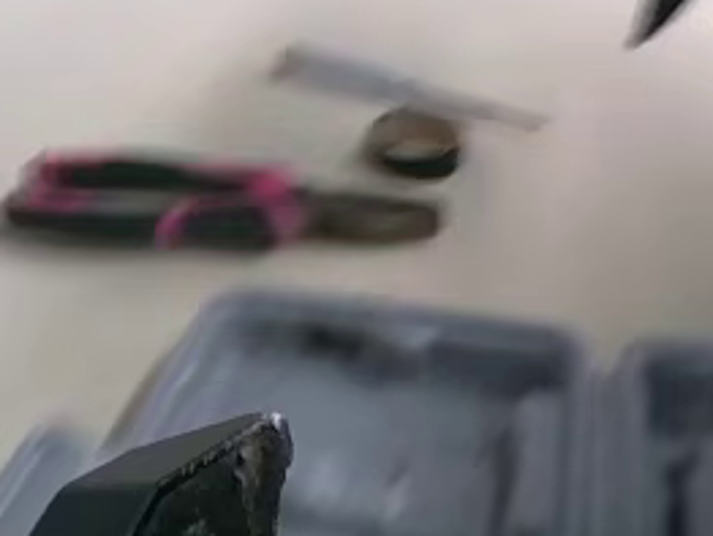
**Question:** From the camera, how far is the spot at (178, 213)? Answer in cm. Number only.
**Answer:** 38.8

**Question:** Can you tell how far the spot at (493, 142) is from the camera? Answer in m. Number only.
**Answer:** 0.451

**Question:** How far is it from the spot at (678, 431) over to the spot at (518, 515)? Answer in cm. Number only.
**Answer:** 5.9

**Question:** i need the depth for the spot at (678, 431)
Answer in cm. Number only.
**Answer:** 29.3

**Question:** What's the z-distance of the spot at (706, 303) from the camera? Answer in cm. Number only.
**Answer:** 35.9

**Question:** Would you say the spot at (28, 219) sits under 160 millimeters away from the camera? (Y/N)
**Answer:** N

